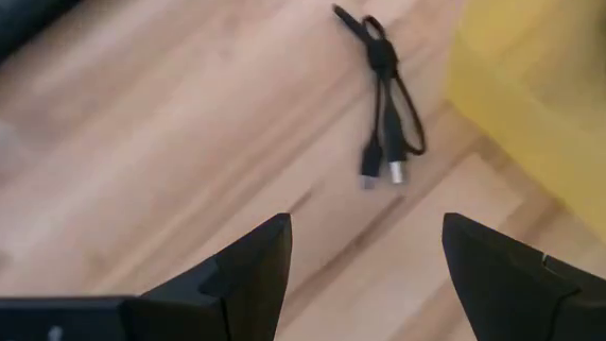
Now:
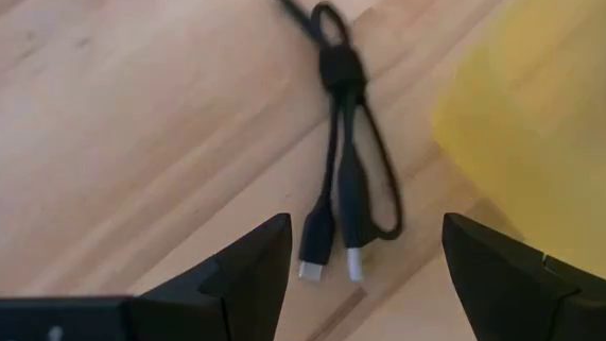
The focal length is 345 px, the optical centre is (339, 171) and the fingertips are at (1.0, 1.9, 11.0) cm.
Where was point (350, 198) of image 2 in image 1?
[391, 131]
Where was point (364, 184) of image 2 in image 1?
[399, 124]
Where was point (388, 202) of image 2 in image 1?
[416, 133]
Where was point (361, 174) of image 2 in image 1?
[397, 119]
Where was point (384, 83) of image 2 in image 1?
[410, 62]
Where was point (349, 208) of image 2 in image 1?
[390, 137]
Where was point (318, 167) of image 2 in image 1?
[370, 115]
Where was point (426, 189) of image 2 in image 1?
[442, 128]
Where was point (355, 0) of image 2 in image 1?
[387, 14]
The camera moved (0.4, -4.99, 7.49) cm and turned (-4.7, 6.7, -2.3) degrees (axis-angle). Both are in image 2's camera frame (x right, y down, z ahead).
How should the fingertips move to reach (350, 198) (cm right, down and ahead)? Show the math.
In image 1: (391, 131)
Lens distortion: small
With the camera's turn undone = (391, 131) rotated by (4.7, -6.7, 2.3) degrees = (353, 104)
Parallax in y = 104 − 198 = -94 px
Pixels from centre = 104 − 171 = -67 px
Depth = (focal length × move down − pixels from centre × move ahead) ÷ parallax = (345 × (-4.99) − (-67) × 7.49) ÷ (-94) = (-1721.55 − (-501.83)) ÷ (-94) = -1219.72 ÷ (-94) = 13.0 cm
Right of the camera = (x − centre x) × depth ÷ focal length = (350 − 339) × 13.0 ÷ 345 = 0.4 cm
Down from the camera = (y − centre y) × depth ÷ focal length = (198 − 171) × 13.0 ÷ 345 = 1.0 cm
From the fingertips = (right, down, depth) − fingertips = (0.4, 1.0, 13.0) − (1.0, 1.9, 11.0) = (-0.6, -0.9, 2.0) cm
Between the fingers? no
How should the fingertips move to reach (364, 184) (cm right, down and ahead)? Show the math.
In image 1: (399, 124)
Lens distortion: small
With the camera's turn undone = (399, 124) rotated by (4.7, -6.7, 2.3) degrees = (361, 97)
Parallax in y = 97 − 184 = -87 px
Pixels from centre = 97 − 171 = -74 px
Depth = (focal length × move down − pixels from centre × move ahead) ÷ parallax = (345 × (-4.99) − (-74) × 7.49) ÷ (-87) = (-1721.55 − (-554.26)) ÷ (-87) = -1167.29 ÷ (-87) = 13.4 cm
Right of the camera = (x − centre x) × depth ÷ focal length = (364 − 339) × 13.4 ÷ 345 = 1.0 cm
Down from the camera = (y − centre y) × depth ÷ focal length = (184 − 171) × 13.4 ÷ 345 = 0.5 cm
From the fingertips = (right, down, depth) − fingertips = (1.0, 0.5, 13.4) − (1.0, 1.9, 11.0) = (0.0, -1.4, 2.4) cm
Between the fingers? no
